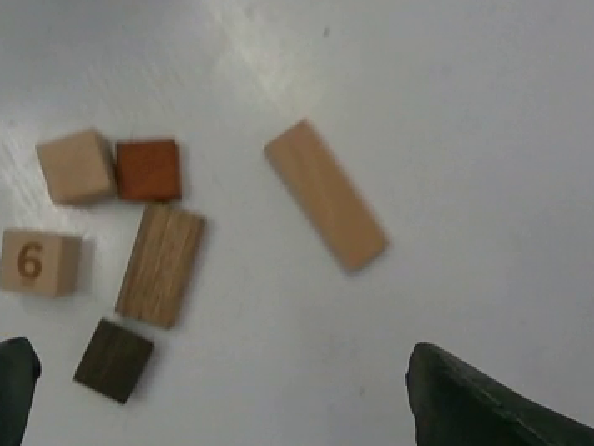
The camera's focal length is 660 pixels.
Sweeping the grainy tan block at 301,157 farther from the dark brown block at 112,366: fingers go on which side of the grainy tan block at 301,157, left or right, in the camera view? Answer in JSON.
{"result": "left"}
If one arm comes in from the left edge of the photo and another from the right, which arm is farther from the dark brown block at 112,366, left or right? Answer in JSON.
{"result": "right"}
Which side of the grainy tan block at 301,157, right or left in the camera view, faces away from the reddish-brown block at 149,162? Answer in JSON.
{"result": "right"}
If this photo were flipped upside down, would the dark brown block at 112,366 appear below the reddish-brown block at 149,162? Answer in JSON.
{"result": "no"}
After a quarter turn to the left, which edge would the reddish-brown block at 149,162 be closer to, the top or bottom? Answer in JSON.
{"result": "bottom"}
